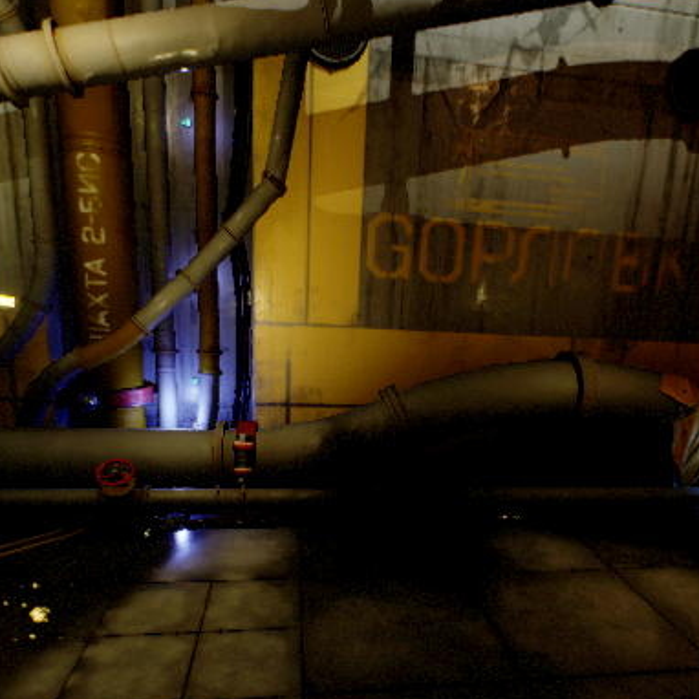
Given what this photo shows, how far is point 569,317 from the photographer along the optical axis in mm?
8038

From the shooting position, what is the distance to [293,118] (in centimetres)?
707

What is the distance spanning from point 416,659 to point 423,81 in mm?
6504

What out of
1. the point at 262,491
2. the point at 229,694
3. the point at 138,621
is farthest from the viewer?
the point at 262,491

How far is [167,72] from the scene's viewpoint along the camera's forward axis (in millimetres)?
6349

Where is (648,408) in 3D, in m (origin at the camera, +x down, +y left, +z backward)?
(0.77, -3.77, -7.04)

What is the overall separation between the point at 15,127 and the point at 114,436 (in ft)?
11.8

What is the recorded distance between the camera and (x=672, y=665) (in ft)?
12.5

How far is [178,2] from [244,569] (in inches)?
257

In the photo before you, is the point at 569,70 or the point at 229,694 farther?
the point at 569,70

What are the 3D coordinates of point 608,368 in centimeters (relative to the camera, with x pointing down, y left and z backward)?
(27, -323, -707)

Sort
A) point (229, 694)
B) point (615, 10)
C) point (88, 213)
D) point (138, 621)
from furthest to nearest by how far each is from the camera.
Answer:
point (615, 10) > point (88, 213) > point (138, 621) > point (229, 694)

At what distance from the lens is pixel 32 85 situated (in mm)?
6145

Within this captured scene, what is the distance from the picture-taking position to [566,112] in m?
7.72

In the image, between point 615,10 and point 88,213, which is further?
point 615,10

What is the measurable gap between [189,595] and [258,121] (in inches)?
212

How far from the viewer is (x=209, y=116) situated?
24.4ft

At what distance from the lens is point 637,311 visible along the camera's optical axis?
8.12 meters

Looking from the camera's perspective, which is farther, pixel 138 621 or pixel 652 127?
pixel 652 127

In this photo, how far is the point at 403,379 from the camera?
794 cm

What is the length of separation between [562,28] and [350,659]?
757cm

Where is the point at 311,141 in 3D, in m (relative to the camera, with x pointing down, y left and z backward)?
(-2.40, 0.40, -7.50)

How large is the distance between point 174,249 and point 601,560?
6.28 metres
